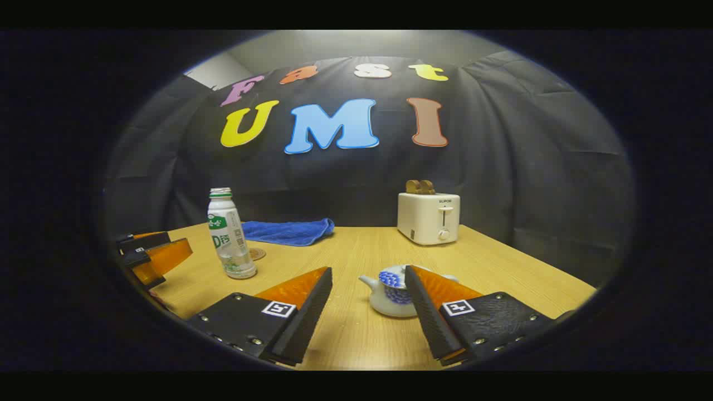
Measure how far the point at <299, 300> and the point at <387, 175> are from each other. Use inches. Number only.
20.4
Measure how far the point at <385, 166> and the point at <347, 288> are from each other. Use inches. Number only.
17.4
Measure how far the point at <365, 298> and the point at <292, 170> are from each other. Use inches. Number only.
20.0
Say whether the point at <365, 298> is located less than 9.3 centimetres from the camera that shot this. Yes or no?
No
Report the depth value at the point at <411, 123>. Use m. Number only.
0.485
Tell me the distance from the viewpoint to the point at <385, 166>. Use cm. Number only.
53.2
